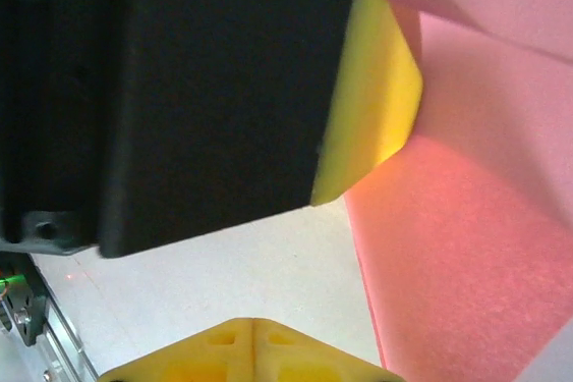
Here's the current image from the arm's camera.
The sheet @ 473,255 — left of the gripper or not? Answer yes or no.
No

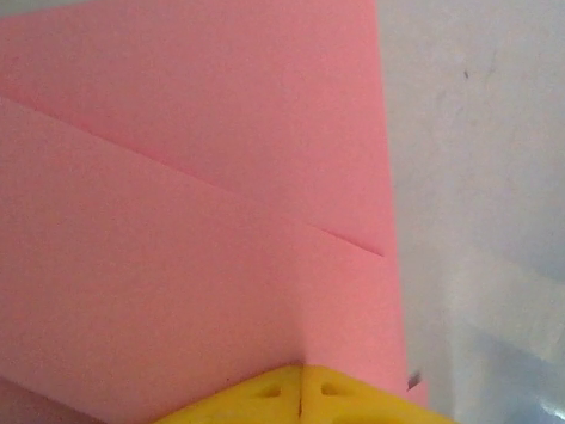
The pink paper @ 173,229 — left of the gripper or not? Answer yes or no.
Yes

